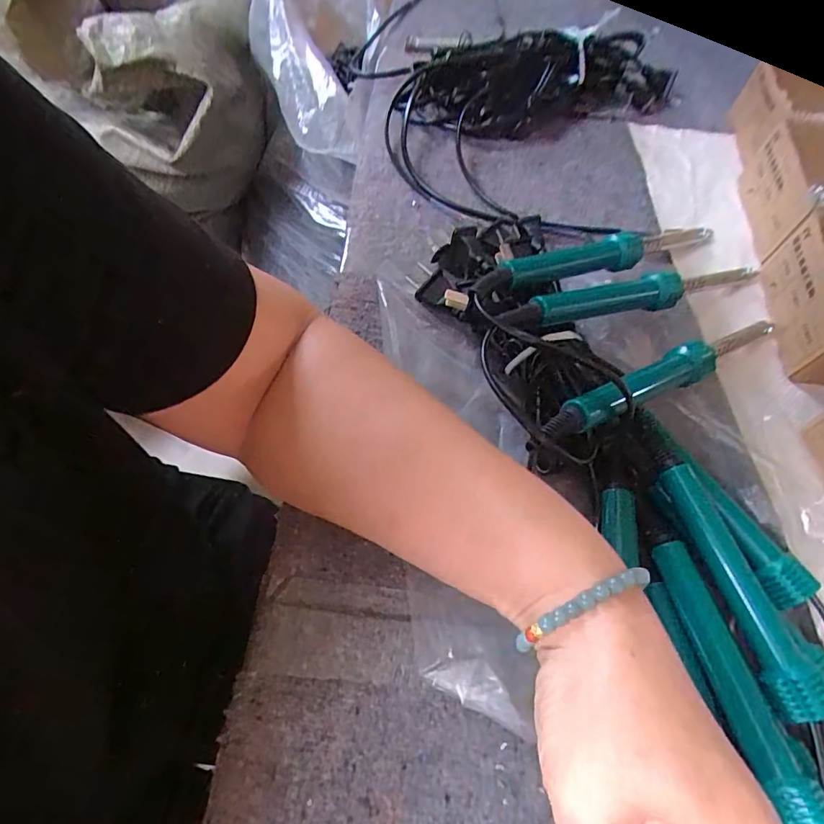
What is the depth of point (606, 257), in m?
0.326
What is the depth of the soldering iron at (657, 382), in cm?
29.1
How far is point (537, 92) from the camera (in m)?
0.397
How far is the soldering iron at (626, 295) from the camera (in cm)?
32.0
